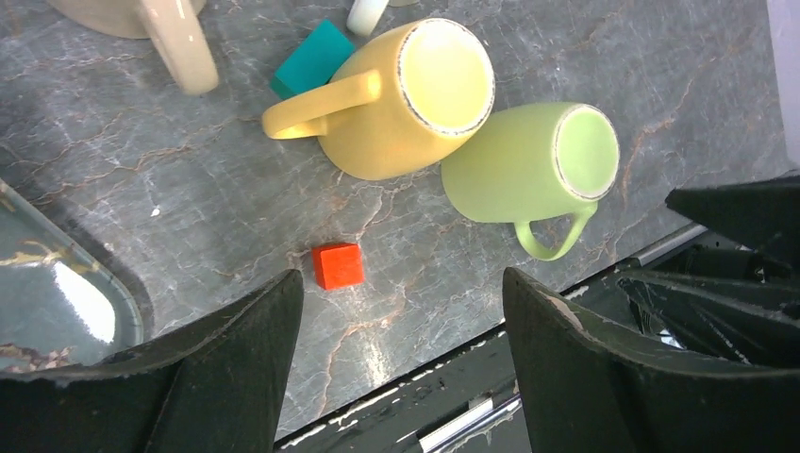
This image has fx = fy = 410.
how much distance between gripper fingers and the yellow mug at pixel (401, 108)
83 millimeters
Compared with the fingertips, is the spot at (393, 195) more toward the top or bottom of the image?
Top
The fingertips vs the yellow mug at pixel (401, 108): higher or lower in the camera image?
Lower
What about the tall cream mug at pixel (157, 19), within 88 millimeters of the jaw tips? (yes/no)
No
